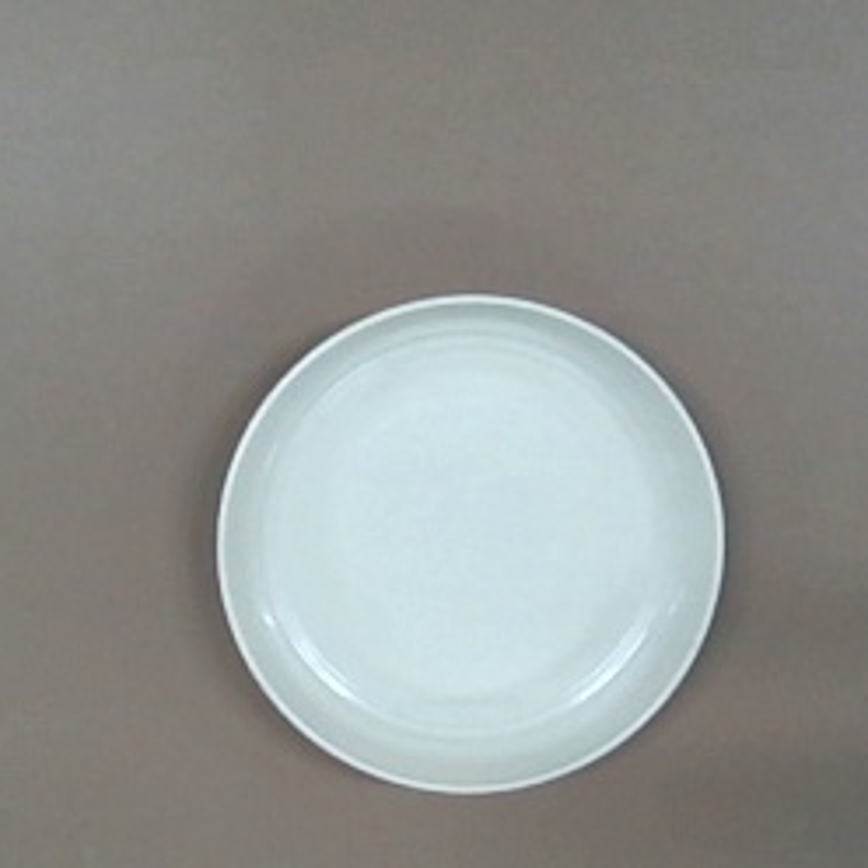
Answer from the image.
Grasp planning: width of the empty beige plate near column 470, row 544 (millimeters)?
I'd estimate 201 mm.
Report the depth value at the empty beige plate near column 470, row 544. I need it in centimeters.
Looks like 55.1 cm.
